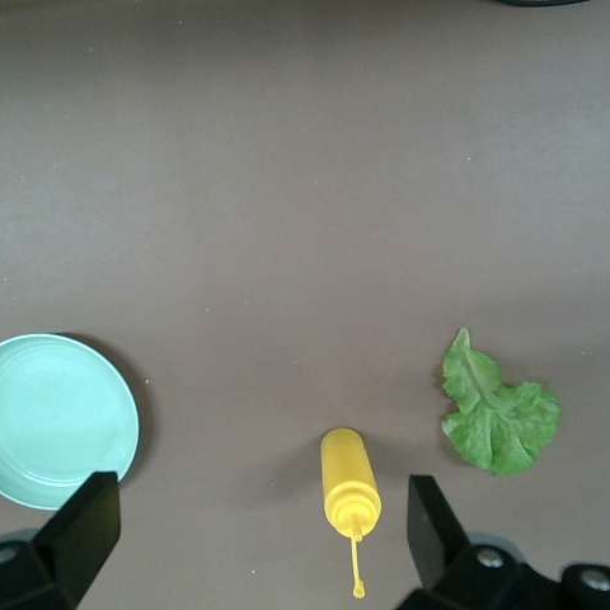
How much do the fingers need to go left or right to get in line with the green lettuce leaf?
Right 234 millimetres.
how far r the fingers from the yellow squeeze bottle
273 millimetres.
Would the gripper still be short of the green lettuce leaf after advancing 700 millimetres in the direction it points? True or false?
False.
